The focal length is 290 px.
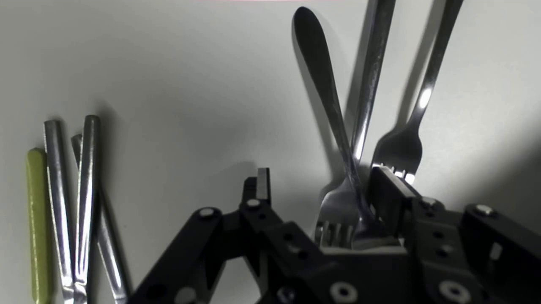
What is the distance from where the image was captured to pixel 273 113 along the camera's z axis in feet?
0.577

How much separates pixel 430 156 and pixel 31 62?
25.8 centimetres

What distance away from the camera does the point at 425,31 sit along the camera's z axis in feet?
0.540

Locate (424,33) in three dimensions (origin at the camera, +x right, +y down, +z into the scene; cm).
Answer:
(9.0, -6.7, 16.5)

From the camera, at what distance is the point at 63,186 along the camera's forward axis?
191 mm

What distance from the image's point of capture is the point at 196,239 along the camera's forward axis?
10.0cm

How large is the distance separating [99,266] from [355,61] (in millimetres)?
210

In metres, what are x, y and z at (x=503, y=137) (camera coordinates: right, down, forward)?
(0.134, -0.008, 0.163)

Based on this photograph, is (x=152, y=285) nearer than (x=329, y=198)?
Yes

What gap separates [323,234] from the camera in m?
0.176

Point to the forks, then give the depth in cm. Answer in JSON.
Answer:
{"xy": [86, 182], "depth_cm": 18.5}

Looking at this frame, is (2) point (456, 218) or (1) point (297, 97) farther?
(1) point (297, 97)

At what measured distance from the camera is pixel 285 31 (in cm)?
17.3

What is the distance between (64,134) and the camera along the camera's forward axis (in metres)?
0.191

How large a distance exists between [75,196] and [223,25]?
0.148 m

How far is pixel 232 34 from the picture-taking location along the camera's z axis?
176mm

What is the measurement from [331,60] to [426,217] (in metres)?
0.103
